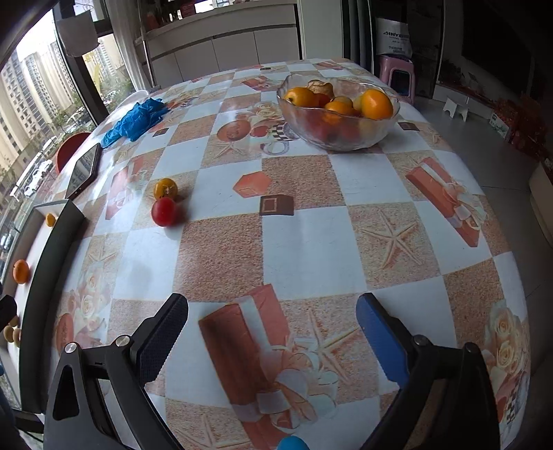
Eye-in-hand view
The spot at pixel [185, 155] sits 9 inches from the camera.
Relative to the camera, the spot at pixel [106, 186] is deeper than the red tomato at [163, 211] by 3 inches.
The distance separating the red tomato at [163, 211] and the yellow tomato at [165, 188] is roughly 1 inch.
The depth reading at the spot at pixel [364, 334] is 4 inches.
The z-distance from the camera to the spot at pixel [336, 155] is 7 inches.
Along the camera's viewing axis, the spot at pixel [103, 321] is 5 inches out.
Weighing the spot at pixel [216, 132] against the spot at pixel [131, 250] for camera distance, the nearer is the spot at pixel [131, 250].
